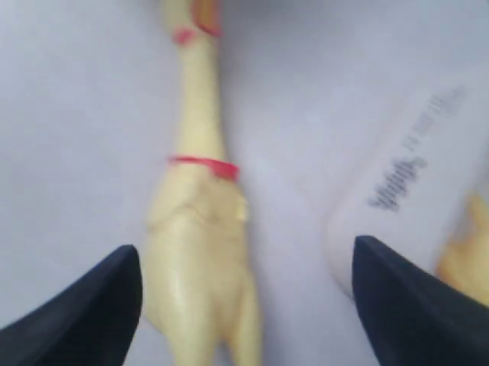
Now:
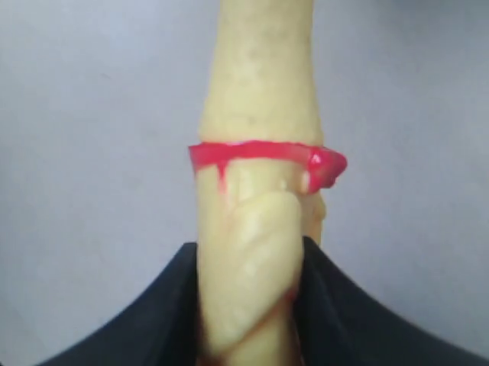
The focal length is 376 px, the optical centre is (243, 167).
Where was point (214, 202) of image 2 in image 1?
moved
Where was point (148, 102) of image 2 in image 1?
out of view
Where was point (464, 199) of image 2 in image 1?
[278, 202]
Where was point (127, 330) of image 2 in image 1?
on the gripper
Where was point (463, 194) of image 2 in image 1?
[278, 198]
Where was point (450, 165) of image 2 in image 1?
[265, 174]
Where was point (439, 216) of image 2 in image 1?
[260, 218]
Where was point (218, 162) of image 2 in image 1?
moved
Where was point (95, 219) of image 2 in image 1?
out of view
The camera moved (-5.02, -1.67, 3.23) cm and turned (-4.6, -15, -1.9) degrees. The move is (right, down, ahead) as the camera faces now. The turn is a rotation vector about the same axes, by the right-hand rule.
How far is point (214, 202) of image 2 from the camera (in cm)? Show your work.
Same point in image 1: it moved, so can't triangulate
Estimated depth ≈ 9.4 cm
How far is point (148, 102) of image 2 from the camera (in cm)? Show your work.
Same point in image 1: out of view, so can't triangulate
Estimated depth ≈ 27.8 cm
